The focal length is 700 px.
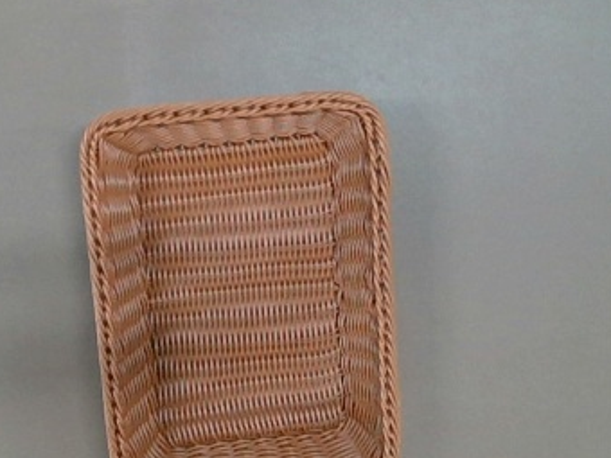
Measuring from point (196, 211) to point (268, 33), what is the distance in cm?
16.4

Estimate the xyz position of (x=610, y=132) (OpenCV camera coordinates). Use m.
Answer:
(0.261, -0.084, 0.626)

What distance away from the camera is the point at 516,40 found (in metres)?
0.61

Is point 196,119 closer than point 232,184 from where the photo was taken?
Yes

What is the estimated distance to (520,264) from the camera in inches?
24.98

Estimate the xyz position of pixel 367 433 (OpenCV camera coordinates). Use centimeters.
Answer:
(5.3, 18.0, 61.5)

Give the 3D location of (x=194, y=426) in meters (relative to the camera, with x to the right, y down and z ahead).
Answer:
(-0.102, 0.181, 0.629)

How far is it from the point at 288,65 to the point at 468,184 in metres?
0.19

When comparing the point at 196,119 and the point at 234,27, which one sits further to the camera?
the point at 234,27

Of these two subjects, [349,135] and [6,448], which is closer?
[349,135]

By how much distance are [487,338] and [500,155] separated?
0.16 metres

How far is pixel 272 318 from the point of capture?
0.62 metres

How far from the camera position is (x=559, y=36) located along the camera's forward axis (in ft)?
2.01

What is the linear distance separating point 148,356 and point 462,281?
0.945ft

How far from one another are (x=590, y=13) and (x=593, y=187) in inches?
5.83

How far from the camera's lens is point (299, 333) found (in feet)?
2.05

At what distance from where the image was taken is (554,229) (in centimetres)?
63.3

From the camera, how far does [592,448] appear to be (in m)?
0.66

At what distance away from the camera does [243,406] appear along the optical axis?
0.63 m

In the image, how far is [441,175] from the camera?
2.032 ft

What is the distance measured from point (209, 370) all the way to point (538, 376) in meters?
0.30
